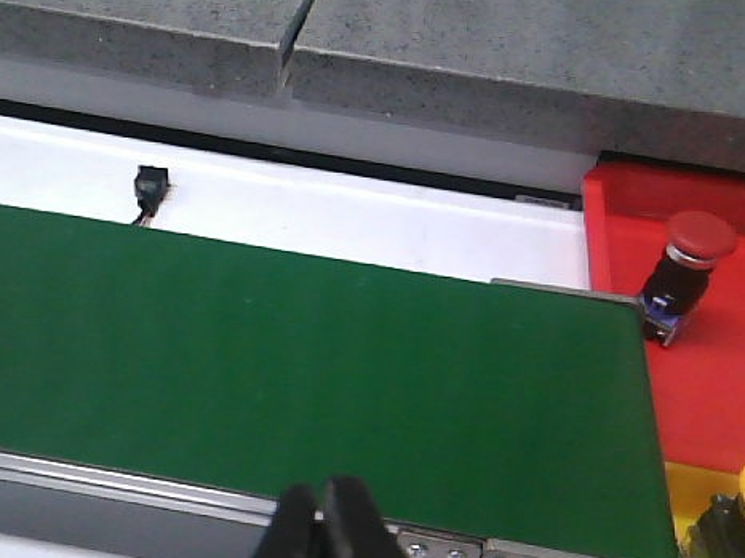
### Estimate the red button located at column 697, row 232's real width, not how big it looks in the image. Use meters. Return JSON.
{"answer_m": 0.036}

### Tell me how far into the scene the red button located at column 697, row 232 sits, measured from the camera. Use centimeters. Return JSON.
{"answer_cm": 43.6}

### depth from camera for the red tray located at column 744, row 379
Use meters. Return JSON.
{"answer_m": 0.466}

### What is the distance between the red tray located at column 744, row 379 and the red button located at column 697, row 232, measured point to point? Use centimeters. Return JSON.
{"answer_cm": 9.7}

